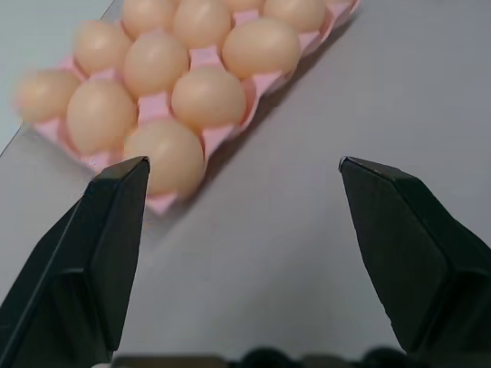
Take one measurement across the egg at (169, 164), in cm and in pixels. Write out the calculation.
Physical size ≈ 4.1 cm
Edges: (146, 121), (187, 196)
Size in pixels = √((187 − 146)² + (196 − 121)²) = 85 px
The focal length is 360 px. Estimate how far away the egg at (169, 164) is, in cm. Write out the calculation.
Depth = focal length × physical size ÷ size in pixels = 360 × 4.1 ÷ 85 = 17.4 cm
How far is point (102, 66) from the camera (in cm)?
22.4
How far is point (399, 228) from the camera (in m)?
0.07
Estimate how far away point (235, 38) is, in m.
0.21
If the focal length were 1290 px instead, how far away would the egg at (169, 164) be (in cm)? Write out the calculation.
Depth = focal length × physical size ÷ size in pixels = 1290 × 4.1 ÷ 85 = 62.2 cm
